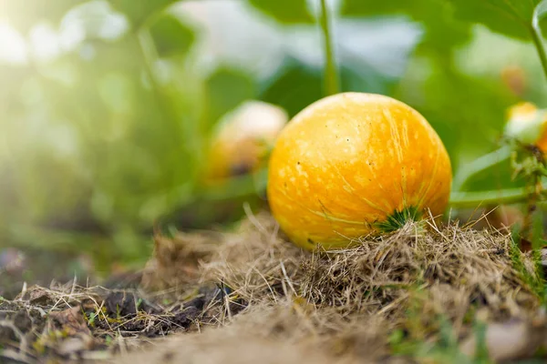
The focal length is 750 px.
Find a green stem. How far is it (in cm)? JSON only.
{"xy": [490, 197], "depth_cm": 81.3}
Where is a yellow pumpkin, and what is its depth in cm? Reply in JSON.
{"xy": [355, 170], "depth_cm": 70.8}
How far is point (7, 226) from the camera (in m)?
1.107
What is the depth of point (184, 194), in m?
1.165
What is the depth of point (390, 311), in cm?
62.0
